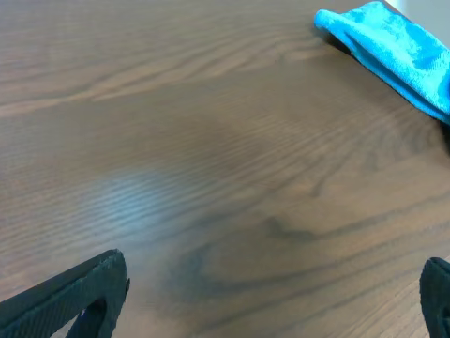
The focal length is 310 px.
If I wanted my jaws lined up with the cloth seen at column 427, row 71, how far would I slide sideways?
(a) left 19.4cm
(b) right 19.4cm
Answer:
b
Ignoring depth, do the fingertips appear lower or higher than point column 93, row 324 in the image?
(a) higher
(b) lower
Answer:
a
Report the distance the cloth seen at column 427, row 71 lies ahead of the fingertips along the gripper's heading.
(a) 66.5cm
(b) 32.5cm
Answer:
b
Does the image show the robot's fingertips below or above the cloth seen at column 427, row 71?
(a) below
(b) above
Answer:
a
